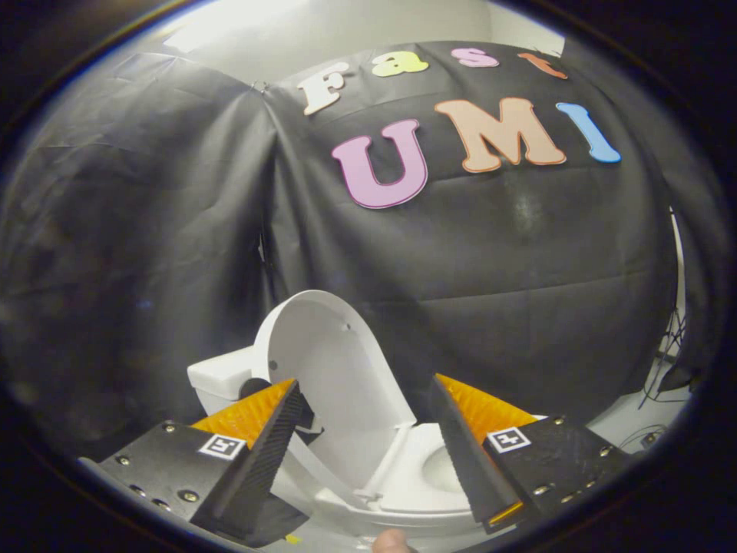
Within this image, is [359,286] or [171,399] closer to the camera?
[171,399]

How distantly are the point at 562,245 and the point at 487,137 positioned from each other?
0.420 meters

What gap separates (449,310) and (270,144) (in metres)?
0.937

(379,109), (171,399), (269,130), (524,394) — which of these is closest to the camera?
(171,399)

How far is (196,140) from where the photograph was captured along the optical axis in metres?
0.603

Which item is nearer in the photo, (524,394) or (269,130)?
(524,394)

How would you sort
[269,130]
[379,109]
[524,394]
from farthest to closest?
1. [269,130]
2. [379,109]
3. [524,394]

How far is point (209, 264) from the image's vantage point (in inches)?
23.57

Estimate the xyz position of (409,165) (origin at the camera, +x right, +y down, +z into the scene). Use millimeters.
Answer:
(126, -389, 693)

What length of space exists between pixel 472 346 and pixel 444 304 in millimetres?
159

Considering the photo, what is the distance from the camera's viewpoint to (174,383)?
17.81 inches

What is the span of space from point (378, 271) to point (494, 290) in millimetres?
343

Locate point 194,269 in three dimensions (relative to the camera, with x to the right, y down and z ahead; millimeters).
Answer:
(-471, -28, 568)

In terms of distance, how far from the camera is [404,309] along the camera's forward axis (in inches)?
28.60

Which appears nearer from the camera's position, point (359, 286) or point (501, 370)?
point (501, 370)

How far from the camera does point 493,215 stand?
24.18 inches

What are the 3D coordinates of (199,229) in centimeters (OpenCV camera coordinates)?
(-48.4, -16.2, 59.6)

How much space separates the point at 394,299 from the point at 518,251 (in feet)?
1.285

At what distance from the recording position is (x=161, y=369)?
0.439 metres

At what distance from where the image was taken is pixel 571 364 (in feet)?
1.653

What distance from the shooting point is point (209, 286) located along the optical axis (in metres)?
0.583

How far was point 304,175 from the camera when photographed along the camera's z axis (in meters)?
0.820

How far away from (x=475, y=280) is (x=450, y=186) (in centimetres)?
31.5
